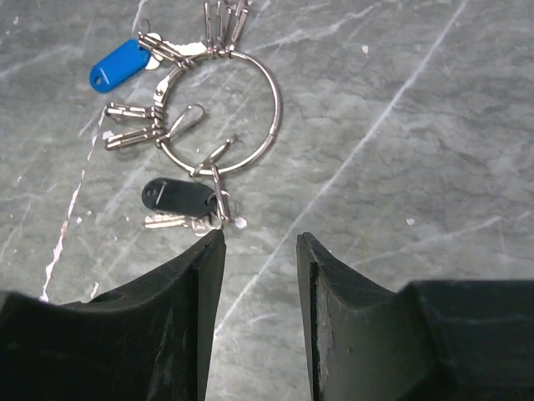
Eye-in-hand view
Actual length of the blue key, please. Tell me briefly.

The length of the blue key is about 1.8 inches.

